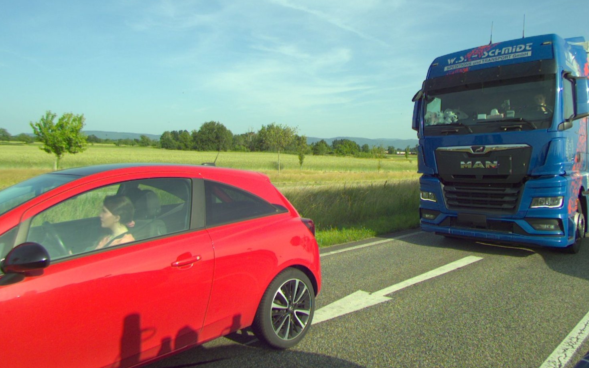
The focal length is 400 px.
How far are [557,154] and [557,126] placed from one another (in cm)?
44

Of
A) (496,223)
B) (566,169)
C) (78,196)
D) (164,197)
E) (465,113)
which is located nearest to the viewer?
(78,196)

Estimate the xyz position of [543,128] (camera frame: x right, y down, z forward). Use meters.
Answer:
(3.92, -0.86, 6.48)

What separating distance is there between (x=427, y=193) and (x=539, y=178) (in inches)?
77.6

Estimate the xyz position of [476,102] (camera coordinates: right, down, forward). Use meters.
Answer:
(3.83, -1.67, 8.56)

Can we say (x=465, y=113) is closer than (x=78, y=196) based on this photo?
No

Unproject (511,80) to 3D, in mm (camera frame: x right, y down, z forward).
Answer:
(3669, -1694, 6860)

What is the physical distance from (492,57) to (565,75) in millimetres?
1138

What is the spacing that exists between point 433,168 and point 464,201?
79 cm

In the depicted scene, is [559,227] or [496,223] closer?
[559,227]

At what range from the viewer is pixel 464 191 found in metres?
7.29

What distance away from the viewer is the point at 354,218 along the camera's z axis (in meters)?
12.0

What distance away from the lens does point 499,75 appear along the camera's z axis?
6949 mm

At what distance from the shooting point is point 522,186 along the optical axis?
6.73m

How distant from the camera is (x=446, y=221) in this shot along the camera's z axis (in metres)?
7.62

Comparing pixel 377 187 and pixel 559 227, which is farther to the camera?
pixel 377 187

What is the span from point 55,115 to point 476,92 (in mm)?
25238

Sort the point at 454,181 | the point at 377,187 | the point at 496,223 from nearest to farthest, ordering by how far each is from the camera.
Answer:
1. the point at 496,223
2. the point at 454,181
3. the point at 377,187

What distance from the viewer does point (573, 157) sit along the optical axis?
6.70 meters

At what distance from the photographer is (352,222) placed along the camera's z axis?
11.4 m

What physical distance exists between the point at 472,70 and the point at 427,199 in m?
2.42

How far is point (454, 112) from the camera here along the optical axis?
838 cm

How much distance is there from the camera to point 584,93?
24.2 ft
